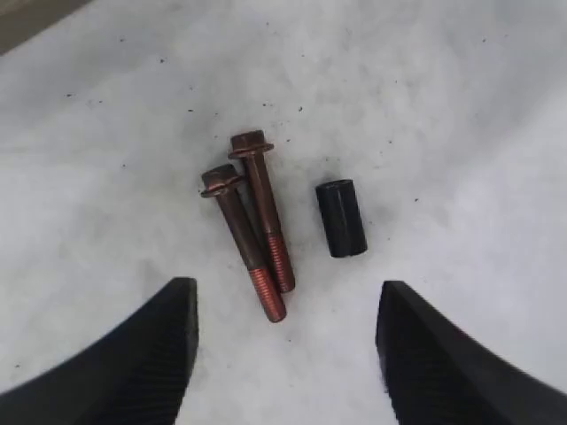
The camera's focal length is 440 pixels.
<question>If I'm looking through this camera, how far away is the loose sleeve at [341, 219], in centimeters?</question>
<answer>19.9 cm</answer>
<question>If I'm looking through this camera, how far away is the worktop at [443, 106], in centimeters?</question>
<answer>22.7 cm</answer>
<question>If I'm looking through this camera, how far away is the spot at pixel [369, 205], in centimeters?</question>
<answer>21.7 cm</answer>
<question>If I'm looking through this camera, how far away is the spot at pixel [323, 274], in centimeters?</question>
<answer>21.2 cm</answer>
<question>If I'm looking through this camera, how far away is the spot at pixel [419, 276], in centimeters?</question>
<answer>22.5 cm</answer>
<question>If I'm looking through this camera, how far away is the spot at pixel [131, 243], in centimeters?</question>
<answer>18.9 cm</answer>
